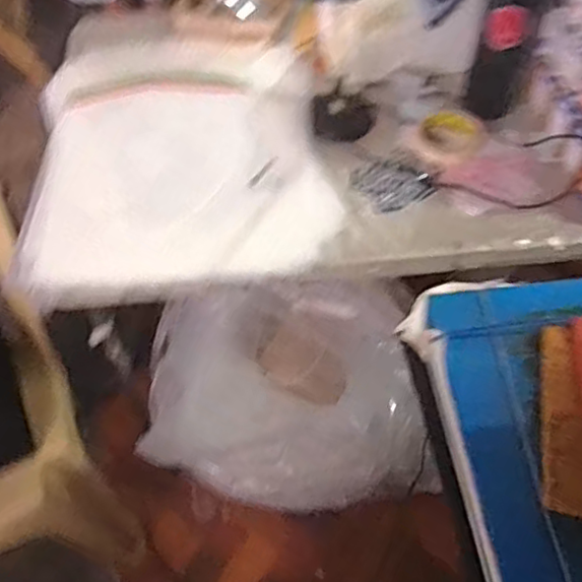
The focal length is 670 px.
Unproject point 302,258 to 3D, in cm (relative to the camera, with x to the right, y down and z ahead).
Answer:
(1.6, -4.4, 88.1)

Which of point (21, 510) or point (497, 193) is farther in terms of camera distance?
point (21, 510)

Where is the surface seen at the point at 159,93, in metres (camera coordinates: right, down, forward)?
(-0.212, -0.321, 1.083)

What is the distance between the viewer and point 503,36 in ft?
2.986

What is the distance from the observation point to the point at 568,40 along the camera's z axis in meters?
0.904

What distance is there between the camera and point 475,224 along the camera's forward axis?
0.894 meters

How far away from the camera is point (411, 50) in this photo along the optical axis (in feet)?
3.459

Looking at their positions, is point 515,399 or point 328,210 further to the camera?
point 328,210

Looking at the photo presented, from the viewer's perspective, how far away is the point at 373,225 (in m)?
0.911

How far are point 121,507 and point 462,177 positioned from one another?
3.400 feet

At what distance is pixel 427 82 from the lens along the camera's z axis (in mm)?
1052

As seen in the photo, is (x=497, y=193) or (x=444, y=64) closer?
(x=497, y=193)

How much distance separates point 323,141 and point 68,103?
0.416m

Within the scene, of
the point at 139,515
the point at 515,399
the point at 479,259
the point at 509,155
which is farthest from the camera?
the point at 139,515

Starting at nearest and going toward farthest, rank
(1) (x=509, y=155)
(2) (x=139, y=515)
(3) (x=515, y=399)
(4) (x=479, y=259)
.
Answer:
(3) (x=515, y=399) → (4) (x=479, y=259) → (1) (x=509, y=155) → (2) (x=139, y=515)

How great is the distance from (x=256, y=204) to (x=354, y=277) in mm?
171

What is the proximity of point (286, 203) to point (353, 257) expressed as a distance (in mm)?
126

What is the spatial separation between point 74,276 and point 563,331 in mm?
598

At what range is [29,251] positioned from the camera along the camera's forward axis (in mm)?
899

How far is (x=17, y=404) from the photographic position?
1.125 m

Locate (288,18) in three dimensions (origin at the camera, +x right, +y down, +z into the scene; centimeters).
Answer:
(-0.2, -48.5, 117.7)

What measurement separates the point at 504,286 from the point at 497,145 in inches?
17.45

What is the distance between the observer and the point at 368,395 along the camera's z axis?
1074 millimetres
